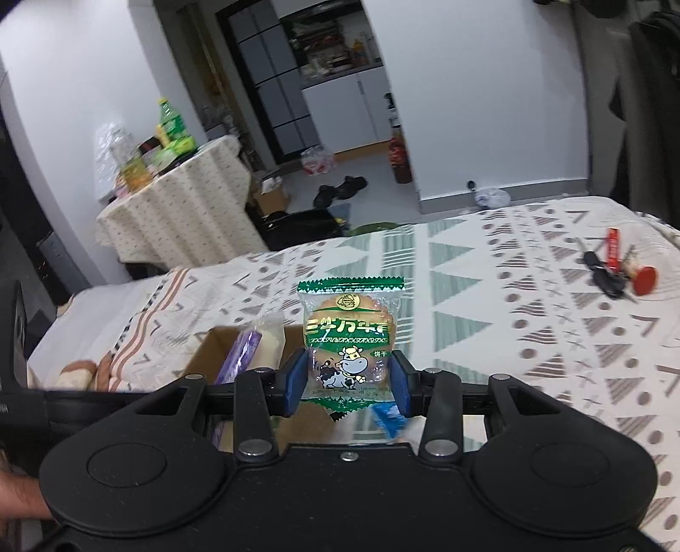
**Which lies at a shorter distance from the camera: the green-edged biscuit packet at (x=350, y=336) or the blue wrapper at (x=389, y=418)? Tell me briefly.**
The green-edged biscuit packet is the nearer one.

**Quick check: width of the green-edged biscuit packet at (x=350, y=336)? Tell me briefly.**
Around 41 mm, I'd say.

**Estimate how far from the lens the cloth-covered table at (x=183, y=208) is. Tell me briefly.**
Somewhere near 849 mm.

**Work out how far the green-edged biscuit packet at (x=350, y=336) is from the red tag at (x=616, y=266). Tell me briefly.**
Close to 418 mm.

**How much is the distance from the cloth-covered table at (x=183, y=208) to the blue wrapper at (x=389, y=418)? Tell me briefly.**
Roughly 854 mm in a straight line.

**How far is the cardboard box at (x=207, y=353) from where the picture was taken? Tell me briefly.**
I'd estimate 360 mm.

